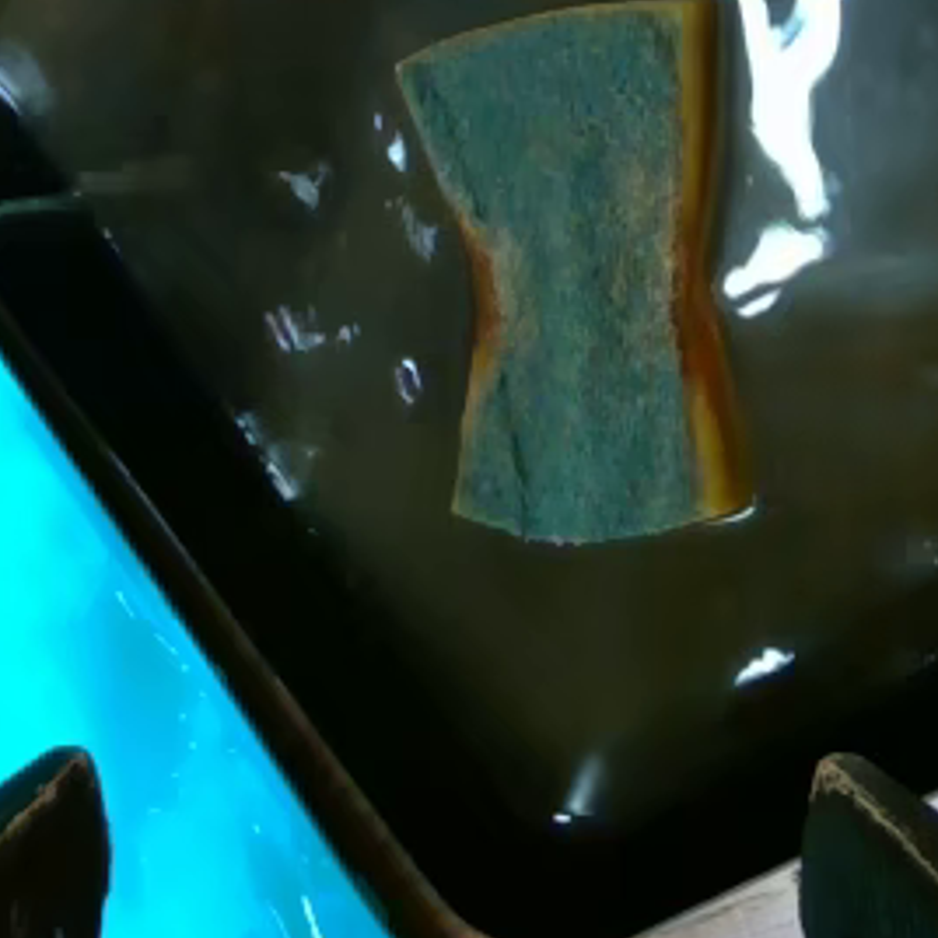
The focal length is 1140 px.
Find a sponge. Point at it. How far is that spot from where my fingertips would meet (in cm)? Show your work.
Where the fingertips would meet: pixel (446, 821), depth ≈ 9.5 cm
Sponge: pixel (572, 274), depth ≈ 20.0 cm
Ahead = object depth - fingertip depth = 20.0 - 9.5 = 10.5 cm
Right of the fingertips ≈ 2.2 cm
Down from the fingertips ≈ -5.8 cm
Straight-line distance = √(ahead² + right² + down²) = √(10.5² + 2.2² + (-5.8)²) = 12.2 cm
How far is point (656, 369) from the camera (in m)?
0.200
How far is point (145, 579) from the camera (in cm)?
27.5
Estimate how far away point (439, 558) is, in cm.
24.9
